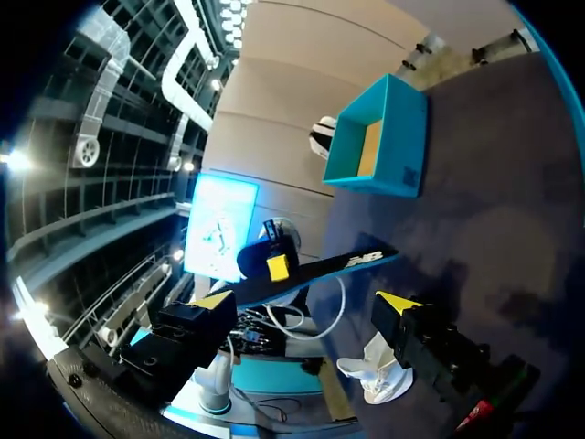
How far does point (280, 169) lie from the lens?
1.993 m

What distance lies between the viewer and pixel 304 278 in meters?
0.223

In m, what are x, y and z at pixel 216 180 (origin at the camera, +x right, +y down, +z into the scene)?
(-0.881, -0.437, 1.723)

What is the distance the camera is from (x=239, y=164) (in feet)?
6.192

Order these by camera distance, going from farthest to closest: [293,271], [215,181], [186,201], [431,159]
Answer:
1. [186,201]
2. [215,181]
3. [431,159]
4. [293,271]

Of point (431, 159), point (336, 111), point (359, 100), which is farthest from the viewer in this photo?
point (336, 111)

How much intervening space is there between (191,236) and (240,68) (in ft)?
6.352

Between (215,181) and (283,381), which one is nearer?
(215,181)

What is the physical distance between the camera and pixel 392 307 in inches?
3.39

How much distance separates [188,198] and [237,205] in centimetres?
551.6

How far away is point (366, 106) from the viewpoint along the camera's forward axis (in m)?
0.547

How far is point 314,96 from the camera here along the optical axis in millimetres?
1809

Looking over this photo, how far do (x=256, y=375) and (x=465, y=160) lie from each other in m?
2.870

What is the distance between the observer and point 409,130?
1.222 ft

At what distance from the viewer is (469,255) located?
246mm

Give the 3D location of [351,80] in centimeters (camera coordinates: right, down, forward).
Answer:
(55.9, -175.2, 181.6)

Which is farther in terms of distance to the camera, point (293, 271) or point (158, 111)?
point (158, 111)

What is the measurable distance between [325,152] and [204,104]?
565.3 centimetres

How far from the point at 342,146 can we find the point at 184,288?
7208 millimetres

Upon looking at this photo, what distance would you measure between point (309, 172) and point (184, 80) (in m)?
5.411

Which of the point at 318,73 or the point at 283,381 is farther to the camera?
the point at 283,381

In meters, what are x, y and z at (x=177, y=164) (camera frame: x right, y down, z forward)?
(-4.053, -1.929, 4.917)

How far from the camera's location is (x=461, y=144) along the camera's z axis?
10.99 inches
